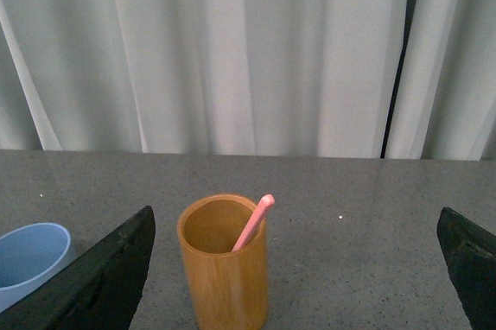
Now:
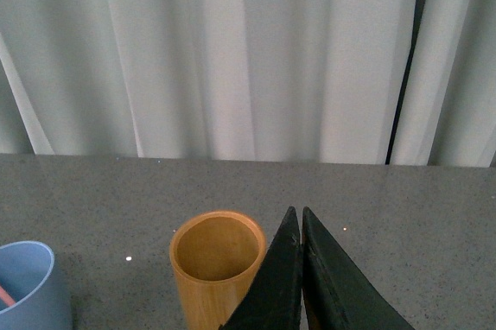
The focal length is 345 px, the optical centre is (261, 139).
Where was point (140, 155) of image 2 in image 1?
[144, 150]
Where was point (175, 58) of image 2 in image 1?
[179, 56]
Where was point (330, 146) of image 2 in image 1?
[327, 141]
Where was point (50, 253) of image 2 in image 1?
[66, 233]
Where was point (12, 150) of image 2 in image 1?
[21, 147]
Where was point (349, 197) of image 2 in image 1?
[345, 188]
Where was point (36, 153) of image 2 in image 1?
[45, 149]
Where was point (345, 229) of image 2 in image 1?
[341, 217]
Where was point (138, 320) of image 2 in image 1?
[146, 299]
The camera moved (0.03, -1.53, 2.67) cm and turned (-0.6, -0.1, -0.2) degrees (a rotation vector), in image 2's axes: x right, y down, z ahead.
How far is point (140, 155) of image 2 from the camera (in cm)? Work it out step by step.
Same point in image 1: (144, 150)
Lens distortion: small
Corrected for the turn = (144, 150) rotated by (0.6, 0.1, 0.2) degrees = (145, 146)
Shift in y = 146 - 155 = -9 px, too small to triangulate
Depth ≈ 64.7 cm
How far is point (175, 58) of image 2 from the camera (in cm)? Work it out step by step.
Same point in image 1: (179, 56)
Lens distortion: small
Corrected for the turn = (179, 56) rotated by (0.6, 0.1, 0.2) degrees = (180, 52)
Shift in y = 52 - 58 = -6 px, too small to triangulate
Depth ≈ 55.0 cm
